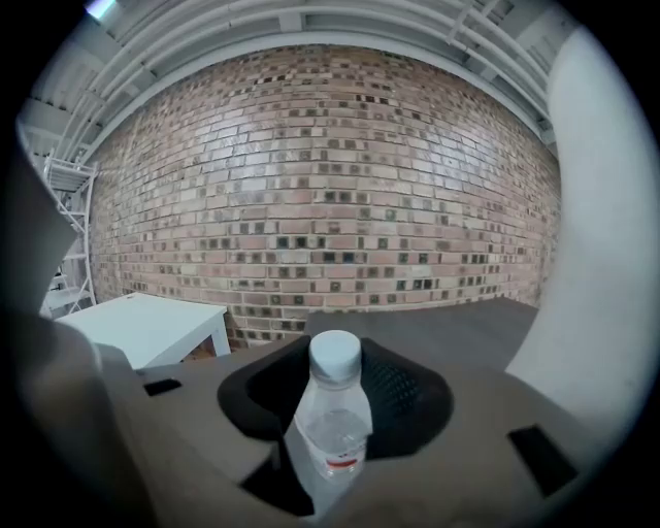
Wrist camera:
Range to the spot at pixel (427, 228)?
A. 169cm
B. 281cm
C. 61cm
D. 102cm
C. 61cm

Tell me the distance from the viewpoint to the spot at pixel (405, 126).
A. 31cm
B. 56cm
B. 56cm

The spot at pixel (427, 267) is how far from the camera?
A. 14cm
B. 30cm
C. 63cm
D. 133cm
C. 63cm

Estimate the distance from the camera to the spot at pixel (454, 294).
A. 31cm
B. 65cm
B. 65cm

